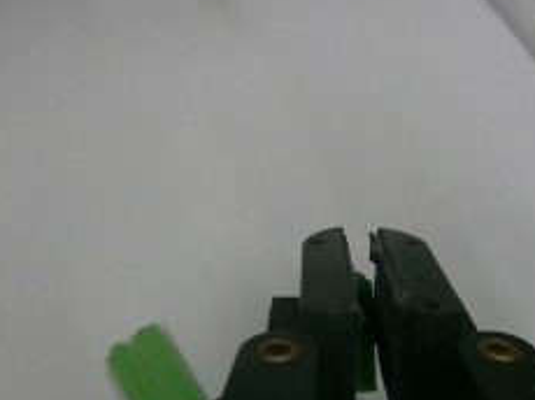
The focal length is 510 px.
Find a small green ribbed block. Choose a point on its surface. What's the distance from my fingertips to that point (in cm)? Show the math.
Where the fingertips would meet: pixel (357, 270), depth ≈ 11.2 cm
Small green ribbed block: pixel (150, 366), depth ≈ 12.0 cm
Ahead = object depth - fingertip depth = 12.0 - 11.2 = 0.8 cm
Right of the fingertips ≈ -4.9 cm
Down from the fingertips ≈ 2.3 cm
Distance = √(ahead² + right² + down²) = √(0.8² + (-4.9)² + 2.3²) = 5.5 cm
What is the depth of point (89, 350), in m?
0.125
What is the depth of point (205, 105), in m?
0.159
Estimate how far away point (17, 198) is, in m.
0.143
